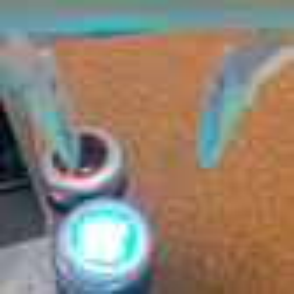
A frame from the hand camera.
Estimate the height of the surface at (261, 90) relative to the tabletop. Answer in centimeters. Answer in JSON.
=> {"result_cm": 0.0}
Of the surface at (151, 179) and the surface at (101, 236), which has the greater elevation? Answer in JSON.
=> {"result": "surface at (101, 236)"}
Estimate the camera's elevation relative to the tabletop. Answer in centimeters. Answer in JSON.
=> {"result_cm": 26.4}
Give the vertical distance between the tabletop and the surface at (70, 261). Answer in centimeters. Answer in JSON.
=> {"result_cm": 4.3}
